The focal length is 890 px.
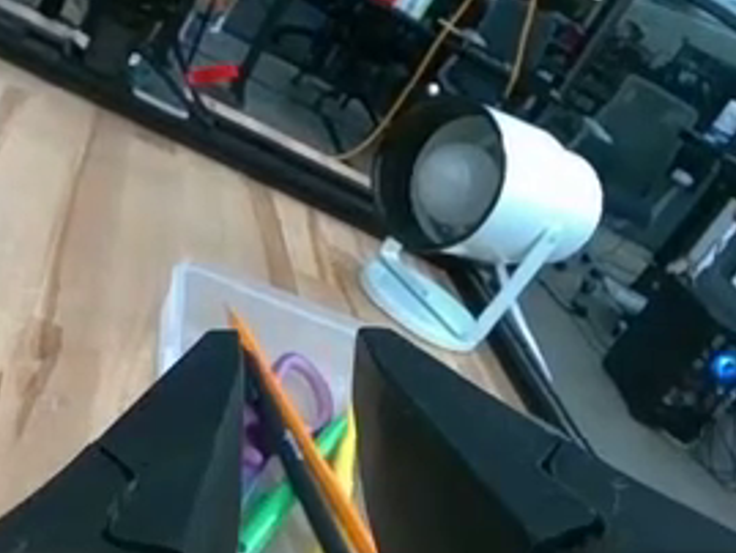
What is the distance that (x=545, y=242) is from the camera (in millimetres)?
648

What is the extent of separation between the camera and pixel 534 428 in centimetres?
8.3

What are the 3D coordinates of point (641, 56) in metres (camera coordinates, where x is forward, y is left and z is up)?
(4.744, -1.379, 1.137)

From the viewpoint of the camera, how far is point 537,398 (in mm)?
679

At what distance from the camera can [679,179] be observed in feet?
15.075

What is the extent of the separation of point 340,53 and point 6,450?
4.330 m

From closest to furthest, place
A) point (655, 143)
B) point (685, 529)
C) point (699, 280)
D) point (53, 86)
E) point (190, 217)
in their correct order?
1. point (685, 529)
2. point (190, 217)
3. point (53, 86)
4. point (699, 280)
5. point (655, 143)

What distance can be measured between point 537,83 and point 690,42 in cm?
78.5

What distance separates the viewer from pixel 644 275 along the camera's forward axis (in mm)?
4668

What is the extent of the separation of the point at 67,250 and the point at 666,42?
471.6 cm

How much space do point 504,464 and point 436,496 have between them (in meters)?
0.010

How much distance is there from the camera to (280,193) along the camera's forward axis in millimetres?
780

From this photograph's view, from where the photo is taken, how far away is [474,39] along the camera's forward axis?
4.657 meters

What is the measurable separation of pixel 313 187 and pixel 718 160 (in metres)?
3.799

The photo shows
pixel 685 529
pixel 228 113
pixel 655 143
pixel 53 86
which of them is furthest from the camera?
pixel 655 143

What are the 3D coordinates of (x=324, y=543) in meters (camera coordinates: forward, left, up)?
(0.368, 0.019, -0.108)

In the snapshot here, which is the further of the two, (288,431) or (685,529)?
(288,431)

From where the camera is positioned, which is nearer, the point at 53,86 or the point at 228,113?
the point at 53,86

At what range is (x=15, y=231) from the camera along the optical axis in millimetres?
472

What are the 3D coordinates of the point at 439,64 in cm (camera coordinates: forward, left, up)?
(434.6, -32.9, 102.9)

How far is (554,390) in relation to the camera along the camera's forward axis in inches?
27.08

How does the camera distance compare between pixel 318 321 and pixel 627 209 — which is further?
pixel 627 209

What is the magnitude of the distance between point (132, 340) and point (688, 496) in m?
3.149
